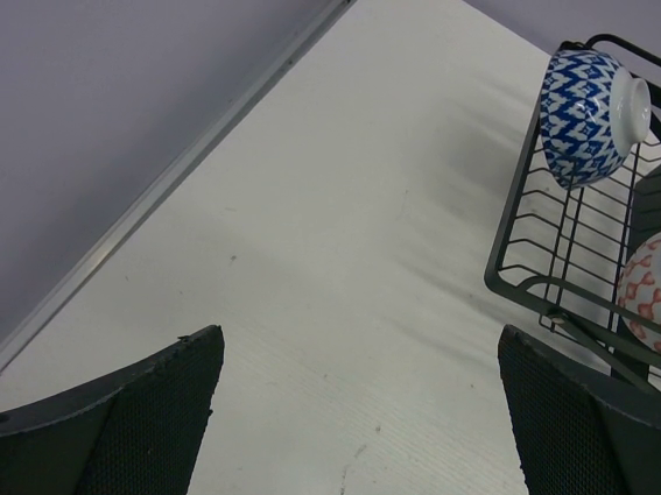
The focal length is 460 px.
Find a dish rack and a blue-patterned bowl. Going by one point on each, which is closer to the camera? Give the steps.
Dish rack: at (595, 232), depth ≈ 50.1 cm
Blue-patterned bowl: at (595, 115), depth ≈ 33.4 cm
Comparison: 33.4 < 50.1
Answer: blue-patterned bowl
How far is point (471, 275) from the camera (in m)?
0.449
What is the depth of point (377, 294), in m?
0.421
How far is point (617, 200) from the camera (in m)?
0.526
